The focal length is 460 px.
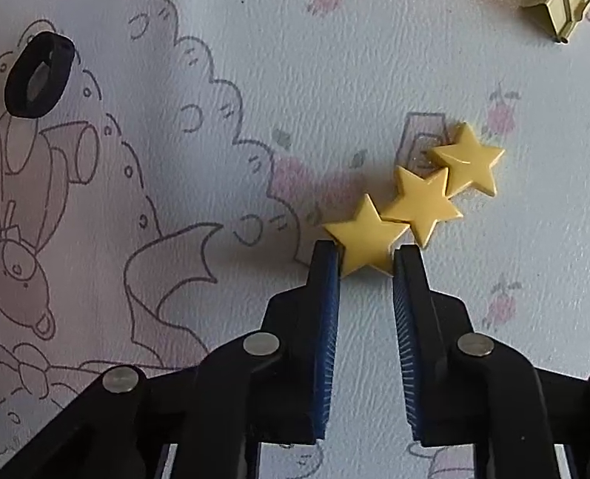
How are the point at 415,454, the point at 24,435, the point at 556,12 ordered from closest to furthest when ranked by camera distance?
1. the point at 556,12
2. the point at 415,454
3. the point at 24,435

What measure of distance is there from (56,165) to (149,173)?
4.1 centimetres

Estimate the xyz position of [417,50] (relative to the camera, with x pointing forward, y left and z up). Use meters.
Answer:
(0.134, -0.039, 0.060)

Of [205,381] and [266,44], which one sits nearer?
[205,381]

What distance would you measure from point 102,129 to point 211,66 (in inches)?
1.84

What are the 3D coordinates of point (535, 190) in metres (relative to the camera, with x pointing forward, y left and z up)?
(0.134, -0.078, 0.014)

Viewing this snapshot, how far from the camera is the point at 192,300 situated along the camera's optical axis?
0.500 feet

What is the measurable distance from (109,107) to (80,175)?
1.07 inches

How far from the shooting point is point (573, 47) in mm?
125

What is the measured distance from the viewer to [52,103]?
15.1 centimetres

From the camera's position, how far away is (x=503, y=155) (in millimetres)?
134

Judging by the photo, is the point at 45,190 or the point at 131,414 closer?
the point at 131,414

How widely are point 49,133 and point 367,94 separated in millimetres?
120

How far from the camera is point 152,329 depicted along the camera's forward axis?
0.155 metres

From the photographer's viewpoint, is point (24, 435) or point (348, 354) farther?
point (24, 435)

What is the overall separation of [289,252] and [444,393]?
0.267 ft

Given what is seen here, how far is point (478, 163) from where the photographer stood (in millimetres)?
128

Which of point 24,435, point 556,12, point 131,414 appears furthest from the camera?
point 24,435

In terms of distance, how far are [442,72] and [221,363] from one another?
111 millimetres

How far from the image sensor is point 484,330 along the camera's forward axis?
14.1 cm

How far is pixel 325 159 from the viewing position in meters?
0.142

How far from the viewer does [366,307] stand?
14.5 centimetres

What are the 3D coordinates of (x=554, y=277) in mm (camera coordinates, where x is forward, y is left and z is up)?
(136, -86, -17)
